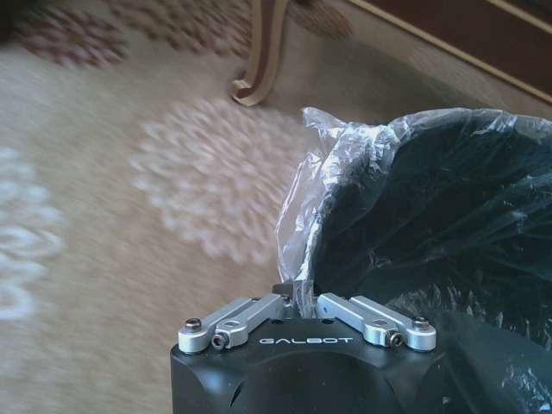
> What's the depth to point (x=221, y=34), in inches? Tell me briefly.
From the lens, point (x=221, y=34) is about 38.4 in away.
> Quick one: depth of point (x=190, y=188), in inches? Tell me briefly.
Point (x=190, y=188) sits 25.5 in from the camera.
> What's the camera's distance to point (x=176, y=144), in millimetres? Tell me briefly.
Seen from the camera, point (x=176, y=144) lies at a depth of 697 mm.
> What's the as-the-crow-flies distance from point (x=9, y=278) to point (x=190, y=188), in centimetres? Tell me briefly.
The estimated distance from point (x=190, y=188) to point (x=9, y=278) is 30.6 cm.
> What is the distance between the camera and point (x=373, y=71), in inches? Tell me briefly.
Point (x=373, y=71) is at a depth of 45.8 in.
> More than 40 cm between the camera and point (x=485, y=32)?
yes
